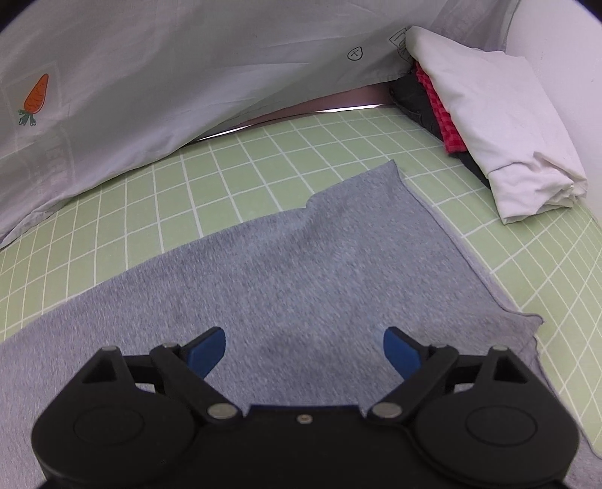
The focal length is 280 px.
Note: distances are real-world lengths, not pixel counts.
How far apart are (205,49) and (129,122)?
0.127 meters

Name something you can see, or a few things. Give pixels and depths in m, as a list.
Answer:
- carrot-print sheet [188,68]: 0.243 m
- green gridded mat [263,166]: 0.302 m

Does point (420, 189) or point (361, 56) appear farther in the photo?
point (361, 56)

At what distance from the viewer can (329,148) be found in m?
0.327

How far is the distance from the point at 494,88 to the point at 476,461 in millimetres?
462

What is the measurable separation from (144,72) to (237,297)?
0.883 feet

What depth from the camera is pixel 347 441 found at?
0.154 ft

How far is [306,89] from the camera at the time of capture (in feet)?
1.132

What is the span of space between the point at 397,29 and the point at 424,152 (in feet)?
0.707

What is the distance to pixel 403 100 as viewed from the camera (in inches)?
14.84

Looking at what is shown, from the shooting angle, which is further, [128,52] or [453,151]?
[453,151]

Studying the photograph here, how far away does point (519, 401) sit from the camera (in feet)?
0.157

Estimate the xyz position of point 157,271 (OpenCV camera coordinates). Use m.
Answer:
(-0.129, 0.010, 0.214)

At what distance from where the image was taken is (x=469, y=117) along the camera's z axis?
27.4 centimetres

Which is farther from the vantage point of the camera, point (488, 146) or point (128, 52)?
point (488, 146)

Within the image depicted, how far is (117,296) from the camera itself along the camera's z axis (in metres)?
0.197

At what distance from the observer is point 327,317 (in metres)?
0.196

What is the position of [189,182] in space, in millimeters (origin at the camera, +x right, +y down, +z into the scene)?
(-133, -85, 284)
